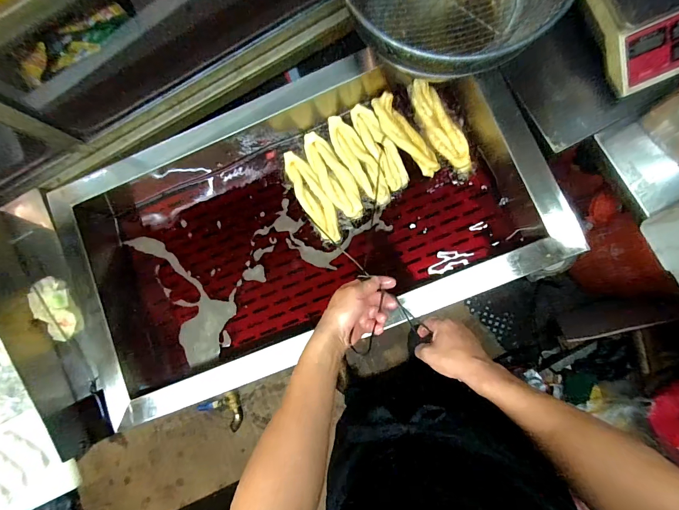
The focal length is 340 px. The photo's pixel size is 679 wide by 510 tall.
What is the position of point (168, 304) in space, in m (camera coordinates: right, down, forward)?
(-0.411, 0.118, 0.811)

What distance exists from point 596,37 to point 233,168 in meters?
0.773

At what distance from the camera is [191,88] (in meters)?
0.775

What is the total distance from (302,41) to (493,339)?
1144 mm

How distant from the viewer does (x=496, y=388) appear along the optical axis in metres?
0.427

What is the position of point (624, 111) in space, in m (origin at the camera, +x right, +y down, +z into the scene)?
(0.520, -0.262, 0.616)

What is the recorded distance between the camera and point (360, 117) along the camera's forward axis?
2.531ft

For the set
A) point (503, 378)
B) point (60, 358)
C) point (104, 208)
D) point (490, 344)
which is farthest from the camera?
point (490, 344)

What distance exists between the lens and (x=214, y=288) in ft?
2.530

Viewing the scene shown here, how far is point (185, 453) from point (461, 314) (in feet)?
4.241

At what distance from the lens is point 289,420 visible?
38.1 centimetres

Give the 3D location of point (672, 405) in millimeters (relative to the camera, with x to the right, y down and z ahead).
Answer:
(740, 333, 750)

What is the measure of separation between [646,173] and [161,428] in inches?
70.66

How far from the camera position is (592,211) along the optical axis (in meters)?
0.788

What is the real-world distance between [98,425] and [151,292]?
0.293m

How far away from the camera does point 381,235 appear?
0.760 meters

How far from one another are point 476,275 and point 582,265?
565mm

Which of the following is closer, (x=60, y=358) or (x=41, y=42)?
(x=41, y=42)

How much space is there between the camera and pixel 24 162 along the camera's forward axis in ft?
2.601

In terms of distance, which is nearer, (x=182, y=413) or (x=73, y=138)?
(x=73, y=138)

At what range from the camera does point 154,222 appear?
0.796 m

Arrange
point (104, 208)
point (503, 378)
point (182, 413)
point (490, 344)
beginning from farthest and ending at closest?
point (182, 413)
point (490, 344)
point (104, 208)
point (503, 378)

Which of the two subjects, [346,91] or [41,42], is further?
[346,91]
